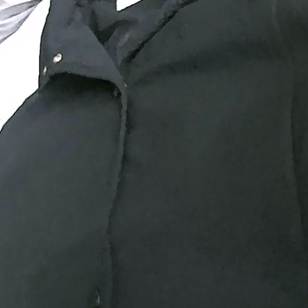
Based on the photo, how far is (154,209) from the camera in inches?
7.08

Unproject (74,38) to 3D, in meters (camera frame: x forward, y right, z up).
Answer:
(0.364, -0.090, 0.123)

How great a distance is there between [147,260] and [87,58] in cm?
21.2

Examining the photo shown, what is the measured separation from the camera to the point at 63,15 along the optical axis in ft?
1.323

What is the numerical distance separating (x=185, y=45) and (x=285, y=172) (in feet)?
0.369

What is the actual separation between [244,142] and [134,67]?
120mm

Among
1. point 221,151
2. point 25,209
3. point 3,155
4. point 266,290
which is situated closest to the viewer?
point 266,290

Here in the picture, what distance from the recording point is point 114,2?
0.360 metres

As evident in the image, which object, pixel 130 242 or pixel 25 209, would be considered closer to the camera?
pixel 130 242

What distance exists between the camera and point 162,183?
0.182 meters

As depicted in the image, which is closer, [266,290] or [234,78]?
[266,290]

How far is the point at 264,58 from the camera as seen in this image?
17.8 cm

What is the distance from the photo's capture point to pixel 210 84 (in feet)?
0.620

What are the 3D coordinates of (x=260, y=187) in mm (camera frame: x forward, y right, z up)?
(151, 47, -14)

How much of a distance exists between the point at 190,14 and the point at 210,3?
0.016 metres

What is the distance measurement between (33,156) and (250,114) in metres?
0.237

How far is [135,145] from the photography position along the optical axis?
20.9 centimetres

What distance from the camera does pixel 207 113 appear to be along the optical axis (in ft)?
0.597

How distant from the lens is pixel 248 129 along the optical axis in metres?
0.165

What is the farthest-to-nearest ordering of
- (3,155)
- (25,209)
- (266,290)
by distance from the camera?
(3,155), (25,209), (266,290)

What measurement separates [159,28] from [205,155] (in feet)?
0.443

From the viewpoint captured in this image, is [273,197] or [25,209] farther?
[25,209]

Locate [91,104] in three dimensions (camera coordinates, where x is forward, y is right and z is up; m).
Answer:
(0.284, -0.051, 0.040)
